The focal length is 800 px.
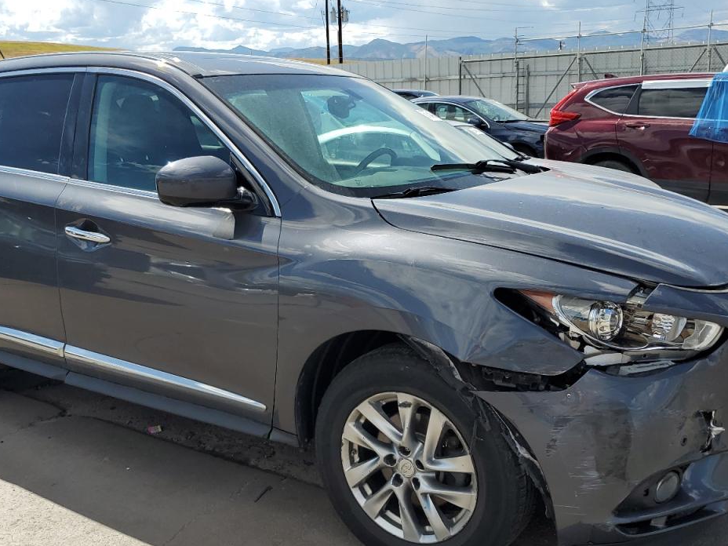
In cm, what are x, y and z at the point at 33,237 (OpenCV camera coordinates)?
(-151, -16, 357)

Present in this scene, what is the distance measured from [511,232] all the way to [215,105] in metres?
1.31

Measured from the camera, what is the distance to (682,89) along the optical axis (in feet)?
29.9

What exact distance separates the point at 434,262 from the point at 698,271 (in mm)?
805

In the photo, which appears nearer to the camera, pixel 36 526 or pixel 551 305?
pixel 551 305

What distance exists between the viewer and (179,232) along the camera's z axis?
3.10m

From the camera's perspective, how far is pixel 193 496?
11.0 feet

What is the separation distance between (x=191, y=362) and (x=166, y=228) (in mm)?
541

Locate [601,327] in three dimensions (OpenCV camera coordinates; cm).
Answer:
(69, 16, 236)

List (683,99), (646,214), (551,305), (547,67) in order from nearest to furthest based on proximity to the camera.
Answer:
(551,305) → (646,214) → (683,99) → (547,67)

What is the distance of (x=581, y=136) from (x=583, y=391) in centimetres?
775

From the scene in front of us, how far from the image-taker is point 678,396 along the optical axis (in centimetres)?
231

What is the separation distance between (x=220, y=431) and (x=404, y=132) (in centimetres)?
176

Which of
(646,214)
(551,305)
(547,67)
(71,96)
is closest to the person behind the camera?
(551,305)

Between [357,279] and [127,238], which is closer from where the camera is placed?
[357,279]

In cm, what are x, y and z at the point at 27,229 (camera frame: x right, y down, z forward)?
(-154, -20, 359)

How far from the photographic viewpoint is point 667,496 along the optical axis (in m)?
2.43

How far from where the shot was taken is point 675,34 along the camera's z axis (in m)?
30.9

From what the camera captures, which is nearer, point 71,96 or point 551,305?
point 551,305

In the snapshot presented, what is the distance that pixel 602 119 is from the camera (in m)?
9.50

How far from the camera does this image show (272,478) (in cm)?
350

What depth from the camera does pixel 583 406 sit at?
7.58 ft

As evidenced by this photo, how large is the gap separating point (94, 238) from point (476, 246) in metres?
1.69
